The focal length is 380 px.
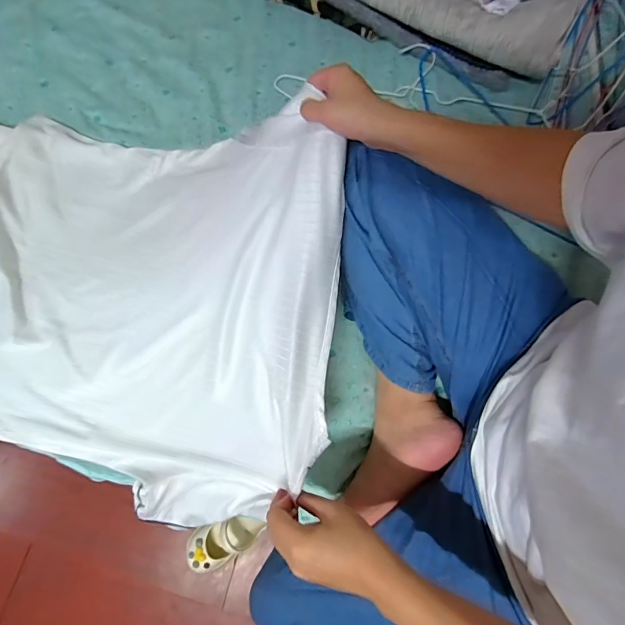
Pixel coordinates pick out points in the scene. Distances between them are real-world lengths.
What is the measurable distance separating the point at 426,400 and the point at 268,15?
2.315ft

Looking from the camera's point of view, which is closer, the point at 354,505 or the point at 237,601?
the point at 354,505

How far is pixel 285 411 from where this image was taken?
1.427 ft

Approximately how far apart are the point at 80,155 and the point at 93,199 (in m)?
0.078

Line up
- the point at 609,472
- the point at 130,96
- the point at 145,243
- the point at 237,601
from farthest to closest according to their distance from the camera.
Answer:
1. the point at 237,601
2. the point at 130,96
3. the point at 145,243
4. the point at 609,472

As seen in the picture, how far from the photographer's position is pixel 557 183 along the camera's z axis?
369 mm

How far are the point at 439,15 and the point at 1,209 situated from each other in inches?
27.78

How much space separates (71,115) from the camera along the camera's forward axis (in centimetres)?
61.7

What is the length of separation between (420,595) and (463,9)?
74.7 centimetres

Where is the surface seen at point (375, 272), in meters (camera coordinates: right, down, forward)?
(0.078, -0.050, 0.477)

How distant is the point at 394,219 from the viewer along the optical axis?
1.452 ft

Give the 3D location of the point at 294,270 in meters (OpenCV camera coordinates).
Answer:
(-0.021, -0.049, 0.447)

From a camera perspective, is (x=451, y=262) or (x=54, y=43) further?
(x=54, y=43)

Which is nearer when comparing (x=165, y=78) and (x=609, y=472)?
(x=609, y=472)

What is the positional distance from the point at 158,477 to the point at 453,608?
14.08 inches

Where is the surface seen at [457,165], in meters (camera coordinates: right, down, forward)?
(0.149, -0.152, 0.399)

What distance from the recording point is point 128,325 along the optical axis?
0.522 metres

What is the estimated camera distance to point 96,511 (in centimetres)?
96.8

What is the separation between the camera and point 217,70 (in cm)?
64.7

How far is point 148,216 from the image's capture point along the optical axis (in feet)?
1.815

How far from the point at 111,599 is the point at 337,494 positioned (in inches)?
37.02

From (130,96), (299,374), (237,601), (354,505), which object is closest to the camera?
(299,374)

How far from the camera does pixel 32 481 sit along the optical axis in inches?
43.54
